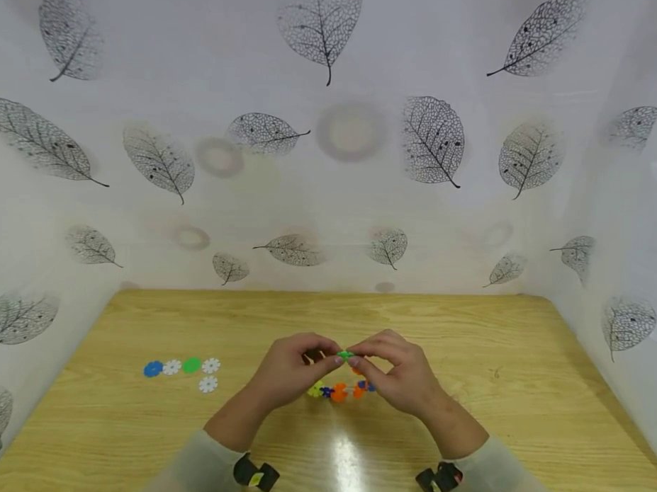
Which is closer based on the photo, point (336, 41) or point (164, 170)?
point (336, 41)

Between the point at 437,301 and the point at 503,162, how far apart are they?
13.94 inches

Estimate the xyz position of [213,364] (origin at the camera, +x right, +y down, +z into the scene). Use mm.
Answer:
(-215, 244, 623)

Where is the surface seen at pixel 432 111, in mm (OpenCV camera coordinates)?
(144, -206, 464)

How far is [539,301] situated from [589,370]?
0.582 feet

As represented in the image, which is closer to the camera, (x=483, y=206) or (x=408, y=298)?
(x=483, y=206)

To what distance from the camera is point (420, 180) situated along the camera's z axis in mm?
534

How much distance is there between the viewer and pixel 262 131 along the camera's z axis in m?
0.481

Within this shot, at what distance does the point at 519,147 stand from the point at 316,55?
0.341m

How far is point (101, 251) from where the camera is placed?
67.9 cm

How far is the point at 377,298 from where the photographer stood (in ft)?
2.467

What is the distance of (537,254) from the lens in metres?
0.680

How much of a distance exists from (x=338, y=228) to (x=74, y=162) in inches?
17.49

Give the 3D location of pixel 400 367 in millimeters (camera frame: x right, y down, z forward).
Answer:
(93, 174, 434)

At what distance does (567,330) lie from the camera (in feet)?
2.278

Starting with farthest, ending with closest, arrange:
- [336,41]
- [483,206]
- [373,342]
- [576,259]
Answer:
[576,259] → [483,206] → [373,342] → [336,41]

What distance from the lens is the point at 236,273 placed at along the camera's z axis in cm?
72.8

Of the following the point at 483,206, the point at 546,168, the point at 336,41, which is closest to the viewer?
the point at 336,41

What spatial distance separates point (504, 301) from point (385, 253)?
1.051ft

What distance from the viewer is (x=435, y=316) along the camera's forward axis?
2.350 feet

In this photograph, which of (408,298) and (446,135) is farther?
(408,298)

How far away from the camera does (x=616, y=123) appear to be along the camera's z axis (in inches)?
20.12

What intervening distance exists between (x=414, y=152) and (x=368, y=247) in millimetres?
229
